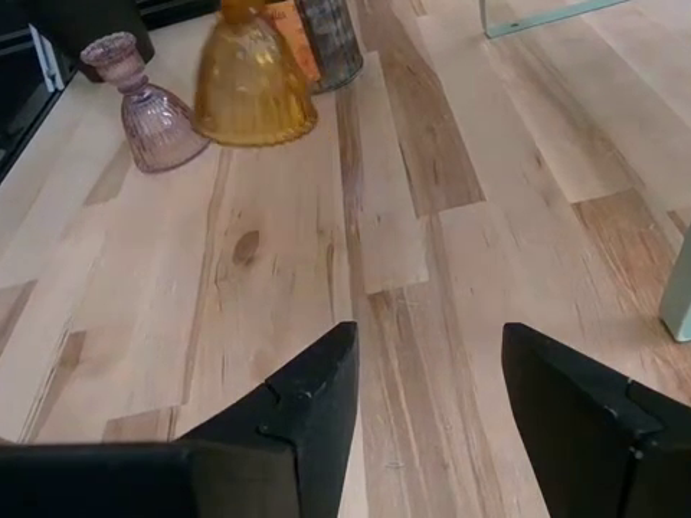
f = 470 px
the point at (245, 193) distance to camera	35.0 cm
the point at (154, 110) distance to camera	38.4 cm
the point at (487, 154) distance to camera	30.5 cm
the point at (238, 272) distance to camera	29.9 cm
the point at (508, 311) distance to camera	22.6 cm
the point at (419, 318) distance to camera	23.9 cm
